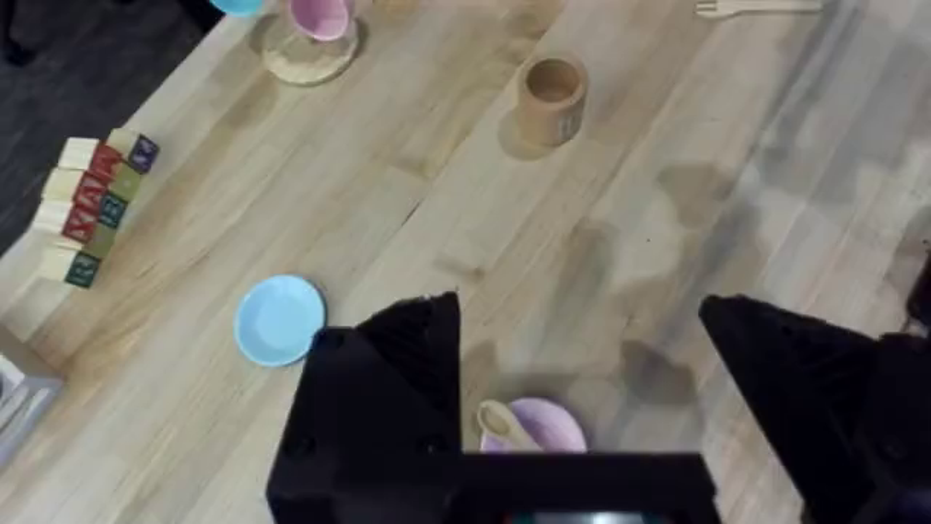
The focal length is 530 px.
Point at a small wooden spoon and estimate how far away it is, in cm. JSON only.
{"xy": [499, 422], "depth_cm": 40.4}
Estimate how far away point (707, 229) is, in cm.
44.8
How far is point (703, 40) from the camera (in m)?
0.505
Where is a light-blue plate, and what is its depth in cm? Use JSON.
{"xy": [282, 307], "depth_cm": 46.0}
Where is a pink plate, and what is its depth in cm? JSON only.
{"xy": [544, 417], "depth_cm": 40.7}
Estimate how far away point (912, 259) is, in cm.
42.5
